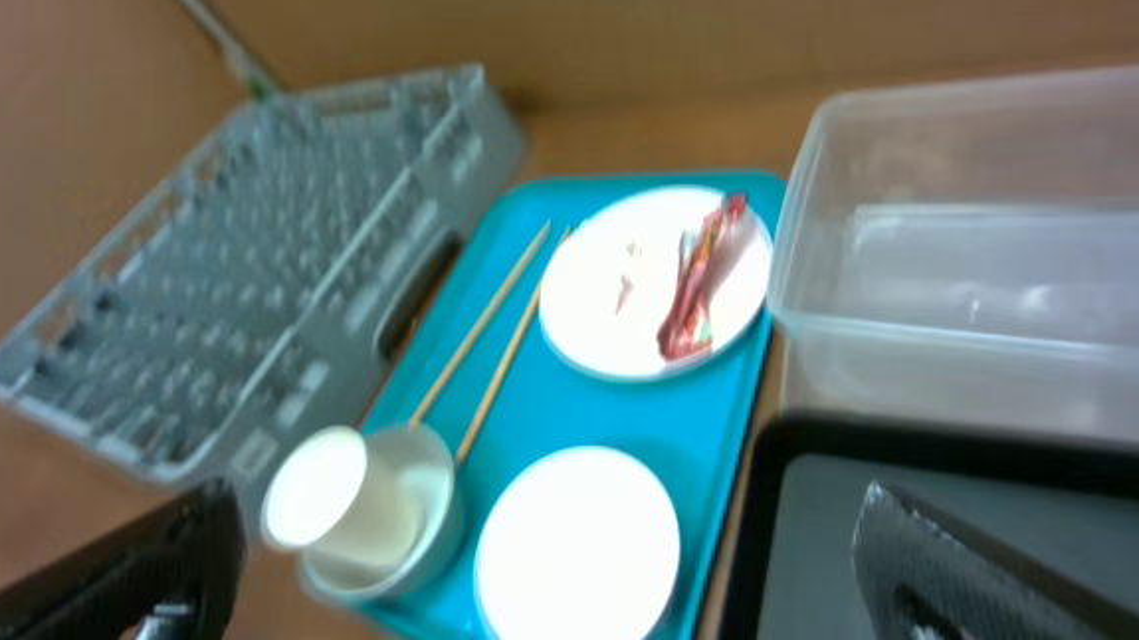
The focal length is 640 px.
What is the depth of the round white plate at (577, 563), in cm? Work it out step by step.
Actual size ≈ 11.9 cm
Opposite edges: (480, 542), (678, 542)
Apparent size = 678 - 480 = 198 px
Depth = focal length * actual size / apparent size = 640 * 11.9 / 198 = 38.5 cm
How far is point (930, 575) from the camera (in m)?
0.077
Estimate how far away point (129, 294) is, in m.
0.825
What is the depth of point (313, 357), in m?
0.532
